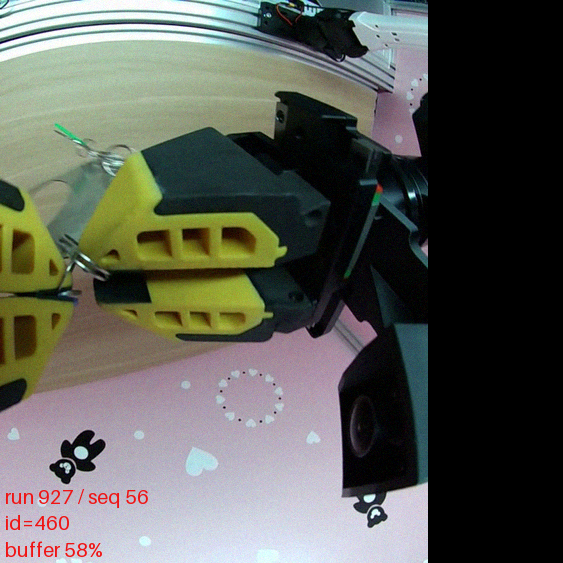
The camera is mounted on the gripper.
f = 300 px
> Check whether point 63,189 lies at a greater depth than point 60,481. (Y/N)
N
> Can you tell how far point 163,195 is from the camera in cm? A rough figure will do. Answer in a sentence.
In this image, the depth of point 163,195 is roughly 7 centimetres.
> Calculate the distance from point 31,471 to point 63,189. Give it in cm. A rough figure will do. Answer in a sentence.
Point 31,471 and point 63,189 are 58 centimetres apart.
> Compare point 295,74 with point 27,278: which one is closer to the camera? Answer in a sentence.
When point 295,74 and point 27,278 are compared by distance to the camera, the closer is point 27,278.
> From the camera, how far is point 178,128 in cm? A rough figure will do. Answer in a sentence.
Along the camera's viewing axis, point 178,128 is 40 centimetres out.
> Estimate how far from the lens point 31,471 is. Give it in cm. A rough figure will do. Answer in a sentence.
Seen from the camera, point 31,471 lies at a depth of 46 centimetres.
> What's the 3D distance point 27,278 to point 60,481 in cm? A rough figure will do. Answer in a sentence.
Measured point to point, point 27,278 and point 60,481 are 63 centimetres apart.
